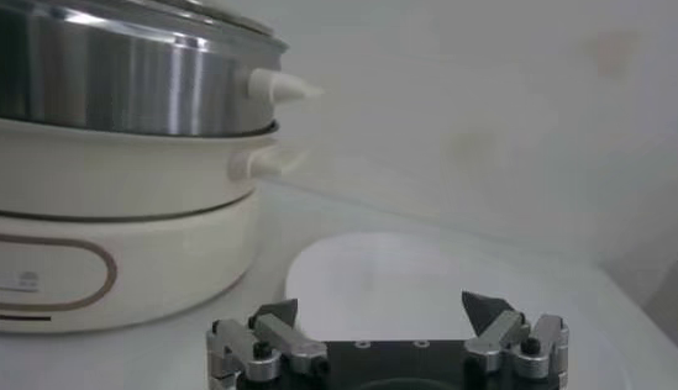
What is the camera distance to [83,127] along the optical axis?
242 mm

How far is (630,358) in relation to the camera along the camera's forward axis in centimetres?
40.2

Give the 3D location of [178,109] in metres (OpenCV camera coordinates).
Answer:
(-0.103, -0.055, 0.271)

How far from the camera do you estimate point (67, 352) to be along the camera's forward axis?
0.280 m

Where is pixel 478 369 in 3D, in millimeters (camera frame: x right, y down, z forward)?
(52, 66, 147)

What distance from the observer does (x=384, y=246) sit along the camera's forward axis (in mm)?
501

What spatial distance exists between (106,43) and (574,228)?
2.245ft

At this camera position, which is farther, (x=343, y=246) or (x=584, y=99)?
(x=584, y=99)

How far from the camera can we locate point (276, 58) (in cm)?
34.0

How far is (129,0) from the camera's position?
23.4cm

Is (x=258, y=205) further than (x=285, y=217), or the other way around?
(x=285, y=217)

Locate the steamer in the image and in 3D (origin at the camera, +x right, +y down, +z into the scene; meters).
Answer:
[101,75], at (-0.133, -0.067, 0.239)

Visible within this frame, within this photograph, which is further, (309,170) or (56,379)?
(309,170)

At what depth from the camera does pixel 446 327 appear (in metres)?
0.386

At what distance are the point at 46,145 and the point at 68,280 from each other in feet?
0.292

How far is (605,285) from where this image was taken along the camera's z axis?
57.7cm

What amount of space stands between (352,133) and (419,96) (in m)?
0.124

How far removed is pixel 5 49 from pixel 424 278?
0.412 meters
